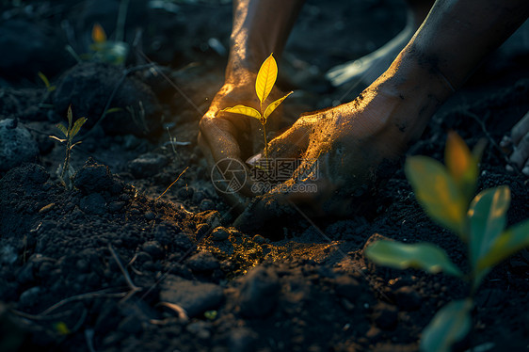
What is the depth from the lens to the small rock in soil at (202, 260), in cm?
97.4
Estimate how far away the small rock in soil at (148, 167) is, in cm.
113.0
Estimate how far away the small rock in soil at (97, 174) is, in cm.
101.8
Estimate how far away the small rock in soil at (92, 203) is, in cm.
101.3
